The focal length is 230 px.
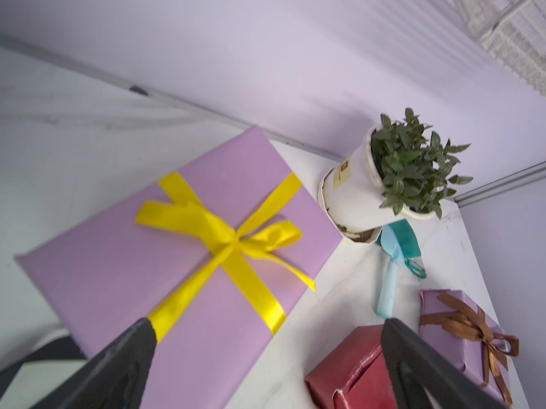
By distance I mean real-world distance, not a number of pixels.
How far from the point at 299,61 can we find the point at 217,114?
177mm

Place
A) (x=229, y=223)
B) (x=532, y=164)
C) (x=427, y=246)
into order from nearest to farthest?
(x=229, y=223)
(x=427, y=246)
(x=532, y=164)

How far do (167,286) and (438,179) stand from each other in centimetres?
36.4

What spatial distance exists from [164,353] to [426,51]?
1.601 ft

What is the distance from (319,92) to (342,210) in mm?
206

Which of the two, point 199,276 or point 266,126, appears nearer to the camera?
point 199,276

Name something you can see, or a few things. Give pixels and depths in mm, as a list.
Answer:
- yellow bow (233,240): 204 mm
- big box (109,269): 163 mm

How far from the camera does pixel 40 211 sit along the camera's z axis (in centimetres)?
26.3

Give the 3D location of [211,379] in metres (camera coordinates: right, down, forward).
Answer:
(-0.045, 0.120, 0.169)

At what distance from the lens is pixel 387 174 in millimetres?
322

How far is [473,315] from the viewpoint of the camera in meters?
0.415

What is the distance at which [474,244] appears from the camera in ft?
2.416

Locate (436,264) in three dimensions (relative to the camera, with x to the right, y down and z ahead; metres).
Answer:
(0.405, 0.139, 0.573)

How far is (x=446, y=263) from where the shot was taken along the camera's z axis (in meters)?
0.594

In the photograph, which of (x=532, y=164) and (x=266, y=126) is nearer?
(x=266, y=126)

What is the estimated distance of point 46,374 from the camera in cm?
22.2

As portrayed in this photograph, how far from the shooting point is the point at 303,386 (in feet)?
1.071

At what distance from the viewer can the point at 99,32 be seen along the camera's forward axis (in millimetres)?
323
